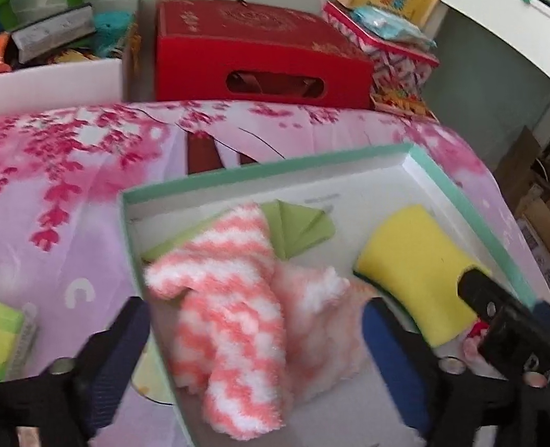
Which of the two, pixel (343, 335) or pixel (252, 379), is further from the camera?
Pixel (343, 335)
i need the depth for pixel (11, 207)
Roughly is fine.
0.19 m
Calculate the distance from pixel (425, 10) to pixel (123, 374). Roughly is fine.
0.76 m
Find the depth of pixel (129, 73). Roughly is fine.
0.35 m
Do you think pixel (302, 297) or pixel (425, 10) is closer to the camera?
Pixel (302, 297)
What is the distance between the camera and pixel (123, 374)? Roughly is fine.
0.08 m
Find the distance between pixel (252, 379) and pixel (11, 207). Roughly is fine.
0.22 m
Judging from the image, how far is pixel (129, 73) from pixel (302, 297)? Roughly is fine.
0.36 m
